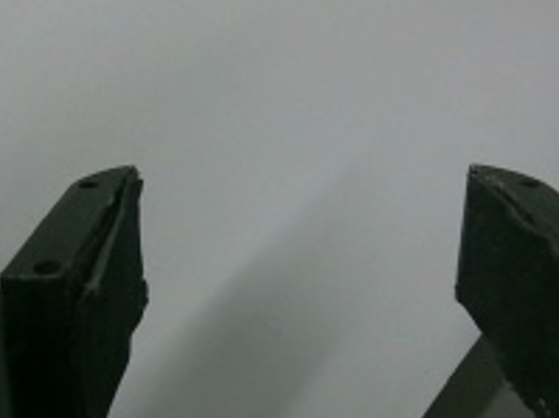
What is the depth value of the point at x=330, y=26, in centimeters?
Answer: 18.1 centimeters.
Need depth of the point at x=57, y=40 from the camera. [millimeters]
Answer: 168 millimeters.
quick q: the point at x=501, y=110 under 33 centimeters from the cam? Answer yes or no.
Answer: Yes.
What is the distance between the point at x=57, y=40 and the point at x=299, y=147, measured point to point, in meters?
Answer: 0.076 meters.
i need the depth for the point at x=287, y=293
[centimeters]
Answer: 14.4 centimeters.
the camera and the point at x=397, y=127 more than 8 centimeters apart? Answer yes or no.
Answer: Yes.
